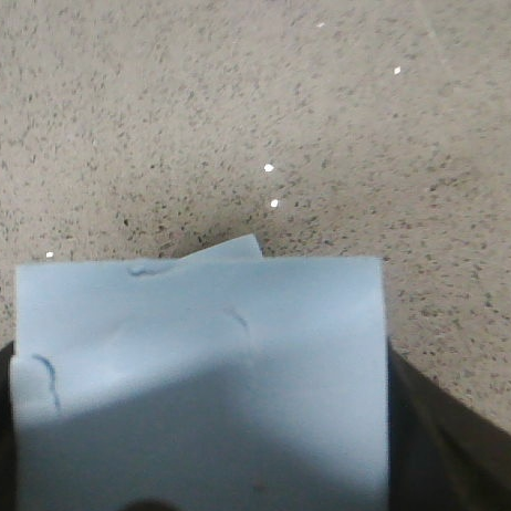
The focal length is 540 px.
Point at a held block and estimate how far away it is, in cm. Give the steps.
Location: (198, 382)
Opposite edges: (10, 383), (387, 383)
Size in the image = 387 - 10 = 377 px
Real size ~ 6.1 cm
Depth = focal length * real size / size in the image = 540 * 6.1 / 377 = 8.7 cm
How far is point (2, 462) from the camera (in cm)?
8.2
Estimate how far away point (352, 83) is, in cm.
26.1
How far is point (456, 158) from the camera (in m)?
0.254
